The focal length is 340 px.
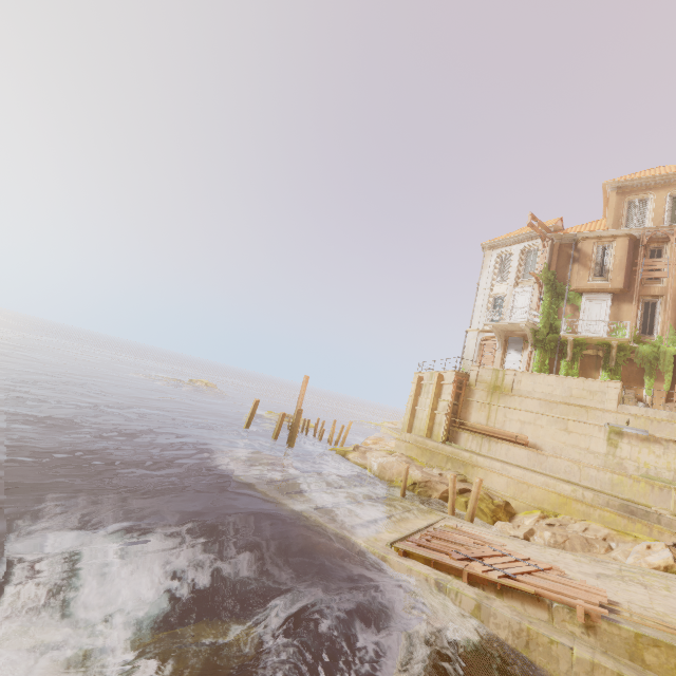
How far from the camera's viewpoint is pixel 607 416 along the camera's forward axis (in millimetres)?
17531

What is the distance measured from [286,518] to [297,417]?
38.4 feet

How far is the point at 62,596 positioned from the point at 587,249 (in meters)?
31.9

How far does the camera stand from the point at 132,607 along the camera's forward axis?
675 centimetres

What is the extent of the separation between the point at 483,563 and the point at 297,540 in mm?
5776

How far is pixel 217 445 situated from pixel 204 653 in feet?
59.7

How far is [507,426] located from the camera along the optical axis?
20.8m

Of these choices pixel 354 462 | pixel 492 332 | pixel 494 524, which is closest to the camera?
pixel 494 524

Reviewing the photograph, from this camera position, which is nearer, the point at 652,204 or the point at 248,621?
the point at 248,621

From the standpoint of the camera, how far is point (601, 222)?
84.8 ft

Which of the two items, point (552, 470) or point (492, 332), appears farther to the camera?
point (492, 332)

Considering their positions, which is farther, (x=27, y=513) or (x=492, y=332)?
(x=492, y=332)

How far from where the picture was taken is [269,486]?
1478cm

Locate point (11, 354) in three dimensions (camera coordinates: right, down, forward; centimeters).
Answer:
(-4077, 204, 4216)

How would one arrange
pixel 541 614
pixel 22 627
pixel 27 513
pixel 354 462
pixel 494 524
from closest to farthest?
pixel 22 627, pixel 541 614, pixel 27 513, pixel 494 524, pixel 354 462

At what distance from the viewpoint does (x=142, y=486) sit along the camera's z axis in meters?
13.3

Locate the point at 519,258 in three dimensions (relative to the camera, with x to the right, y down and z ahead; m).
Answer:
(15.29, -6.73, 28.53)

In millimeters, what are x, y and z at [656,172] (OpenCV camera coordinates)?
(22348, -11600, 23719)

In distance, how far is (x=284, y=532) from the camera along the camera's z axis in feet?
39.0

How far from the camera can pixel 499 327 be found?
88.9ft

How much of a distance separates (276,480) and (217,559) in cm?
629

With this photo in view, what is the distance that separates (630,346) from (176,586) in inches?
1065

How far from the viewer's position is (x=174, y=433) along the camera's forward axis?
23.1m
